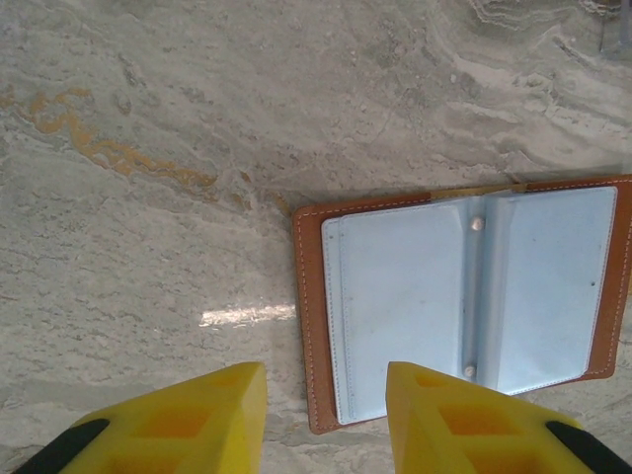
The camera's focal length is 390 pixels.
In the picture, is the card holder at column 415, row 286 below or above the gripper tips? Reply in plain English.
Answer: In the picture, the card holder at column 415, row 286 is above the gripper tips.
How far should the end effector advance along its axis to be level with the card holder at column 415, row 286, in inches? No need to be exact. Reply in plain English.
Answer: To be level with the card holder at column 415, row 286, the gripper must still advance 3 in.
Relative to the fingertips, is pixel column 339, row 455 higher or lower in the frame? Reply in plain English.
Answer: In the frame, pixel column 339, row 455 appears lower than the fingertips.
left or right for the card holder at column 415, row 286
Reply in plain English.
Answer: In the photo, the card holder at column 415, row 286 is found to the right of the gripper.
